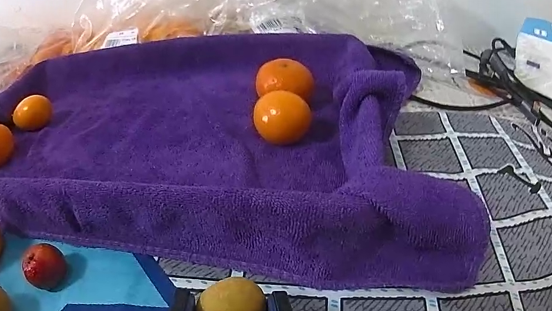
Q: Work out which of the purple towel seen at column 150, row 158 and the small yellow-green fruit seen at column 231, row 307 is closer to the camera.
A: small yellow-green fruit
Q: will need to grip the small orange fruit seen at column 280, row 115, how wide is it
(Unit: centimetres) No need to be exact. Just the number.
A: 3
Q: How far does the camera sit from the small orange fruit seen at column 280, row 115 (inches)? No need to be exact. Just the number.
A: 8
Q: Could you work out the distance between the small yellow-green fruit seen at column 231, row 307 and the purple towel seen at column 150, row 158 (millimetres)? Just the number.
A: 143
